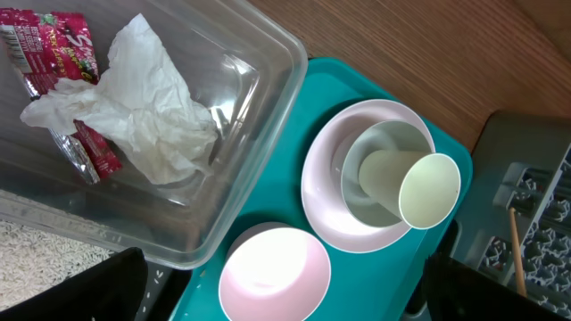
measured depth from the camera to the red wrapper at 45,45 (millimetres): 215
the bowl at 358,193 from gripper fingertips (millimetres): 271
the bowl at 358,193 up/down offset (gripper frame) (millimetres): down by 117
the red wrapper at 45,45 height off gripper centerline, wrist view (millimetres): up by 56
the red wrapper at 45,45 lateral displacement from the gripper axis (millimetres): left by 181
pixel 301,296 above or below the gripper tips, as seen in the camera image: below
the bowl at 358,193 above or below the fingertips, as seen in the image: above
